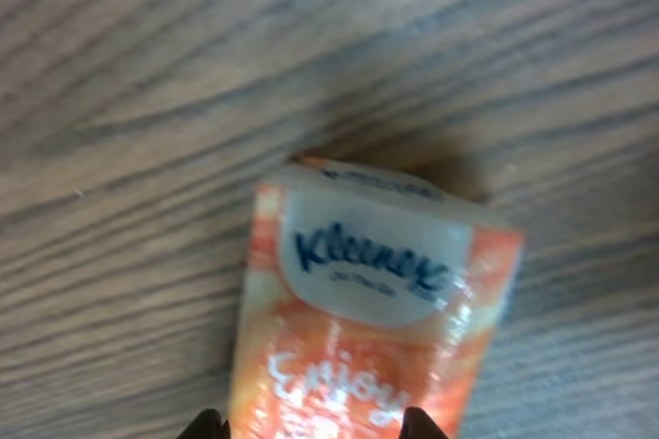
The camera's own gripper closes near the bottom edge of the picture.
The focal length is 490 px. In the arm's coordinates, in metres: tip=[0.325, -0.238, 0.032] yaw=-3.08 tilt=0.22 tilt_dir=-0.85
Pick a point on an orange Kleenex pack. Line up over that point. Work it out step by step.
Orange Kleenex pack: at (382, 263)
Spot straight below the gripper: (304, 417)
Offset right in the picture ≈ 0.014 m
Offset up in the picture ≈ 0.034 m
Picture right, in the arm's axes = (cos(yaw), sin(yaw)) = (cos(-3.08), sin(-3.08)) = (-0.998, -0.062)
Picture up, in the arm's axes = (-sin(yaw), cos(yaw)) = (0.062, -0.998)
Move = offset right × picture right + offset up × picture up = 0.014 × (-0.998, -0.062) + 0.034 × (0.062, -0.998) = (-0.012, -0.035) m
New position = tip + move = (0.325, -0.238) + (-0.012, -0.035) = (0.313, -0.273) m
Distance to move = √((-0.012)² + (-0.035)²) = 0.037 m
Lined up before moving (within 0.02 m)? 0.037 ≥ 0.02, so no
